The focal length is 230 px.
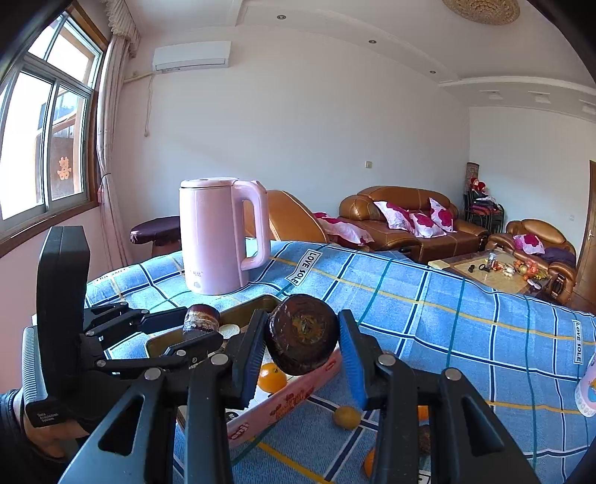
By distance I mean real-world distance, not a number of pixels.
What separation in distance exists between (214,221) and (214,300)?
14.0 cm

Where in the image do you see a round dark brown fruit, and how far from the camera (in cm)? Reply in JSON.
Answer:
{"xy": [303, 339], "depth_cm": 10.2}

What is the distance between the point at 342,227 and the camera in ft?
4.933

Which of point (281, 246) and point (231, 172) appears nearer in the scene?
point (281, 246)

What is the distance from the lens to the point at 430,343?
11.18 inches

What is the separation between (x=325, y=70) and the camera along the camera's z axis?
6.550 feet

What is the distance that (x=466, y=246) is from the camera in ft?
7.574

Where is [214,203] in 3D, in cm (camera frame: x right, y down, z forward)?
(-15.1, -9.1, 37.0)

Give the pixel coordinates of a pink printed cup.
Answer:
(586,390)

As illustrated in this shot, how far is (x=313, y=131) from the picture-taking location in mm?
2229

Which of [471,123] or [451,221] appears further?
[471,123]

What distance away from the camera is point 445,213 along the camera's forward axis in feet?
8.555

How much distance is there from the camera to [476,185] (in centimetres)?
287.1

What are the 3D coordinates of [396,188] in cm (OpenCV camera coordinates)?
(121.2, -86.2, 262.4)

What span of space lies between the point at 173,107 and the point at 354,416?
8.373 feet

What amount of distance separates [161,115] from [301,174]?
1647 millimetres

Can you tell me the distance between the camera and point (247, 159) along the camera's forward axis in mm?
2107

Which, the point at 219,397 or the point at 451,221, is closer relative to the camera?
the point at 219,397

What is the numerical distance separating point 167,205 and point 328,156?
180.0 centimetres
